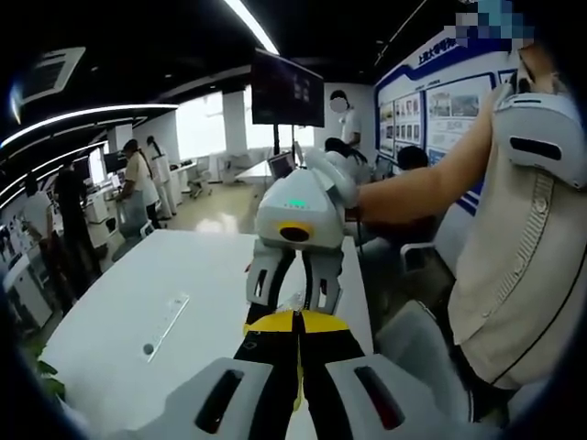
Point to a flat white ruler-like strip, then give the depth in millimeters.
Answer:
[165, 325], 430 millimeters

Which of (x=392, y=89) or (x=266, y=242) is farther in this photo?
(x=392, y=89)

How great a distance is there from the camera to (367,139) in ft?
13.558

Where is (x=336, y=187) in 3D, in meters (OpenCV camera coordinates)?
(0.032, -0.026, 0.155)

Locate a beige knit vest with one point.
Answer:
[514, 275]

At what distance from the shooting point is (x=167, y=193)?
10.417 ft

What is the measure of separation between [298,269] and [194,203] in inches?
156.70

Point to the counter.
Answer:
(119, 339)

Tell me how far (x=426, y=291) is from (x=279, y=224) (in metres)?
1.837

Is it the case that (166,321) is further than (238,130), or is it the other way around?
(238,130)

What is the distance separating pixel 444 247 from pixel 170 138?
22.158 ft

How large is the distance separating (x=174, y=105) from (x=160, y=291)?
572.6cm

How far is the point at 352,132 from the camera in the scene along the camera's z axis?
2.132m

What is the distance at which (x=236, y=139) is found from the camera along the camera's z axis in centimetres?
457.6

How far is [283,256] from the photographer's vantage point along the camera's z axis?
0.616 ft

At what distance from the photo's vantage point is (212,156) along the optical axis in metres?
4.513

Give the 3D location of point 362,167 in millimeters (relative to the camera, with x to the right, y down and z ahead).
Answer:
(623, -501, 1736)

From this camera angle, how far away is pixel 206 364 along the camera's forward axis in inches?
13.58

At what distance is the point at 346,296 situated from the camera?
0.562 meters

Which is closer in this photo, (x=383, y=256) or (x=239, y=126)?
(x=383, y=256)
